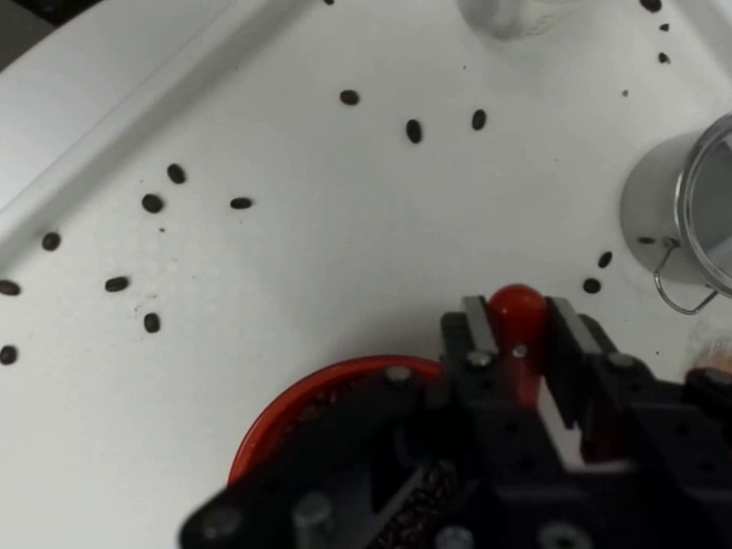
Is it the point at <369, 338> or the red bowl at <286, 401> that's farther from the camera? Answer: the point at <369, 338>
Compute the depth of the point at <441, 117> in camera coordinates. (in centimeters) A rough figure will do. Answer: 32 centimetres
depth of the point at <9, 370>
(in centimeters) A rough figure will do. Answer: 34 centimetres
